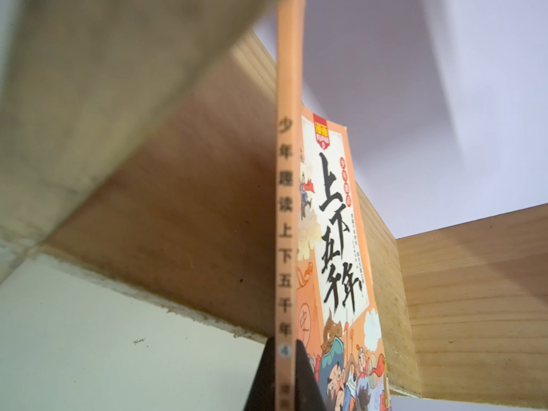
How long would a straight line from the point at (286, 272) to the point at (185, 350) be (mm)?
306 mm
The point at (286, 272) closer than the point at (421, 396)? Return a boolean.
True
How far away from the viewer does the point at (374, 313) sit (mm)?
193 mm
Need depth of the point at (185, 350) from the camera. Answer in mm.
303 mm
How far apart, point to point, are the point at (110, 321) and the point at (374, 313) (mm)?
258 mm
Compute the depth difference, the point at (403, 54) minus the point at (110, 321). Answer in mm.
81 mm
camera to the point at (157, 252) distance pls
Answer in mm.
88 mm
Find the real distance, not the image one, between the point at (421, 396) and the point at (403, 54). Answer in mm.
416 mm
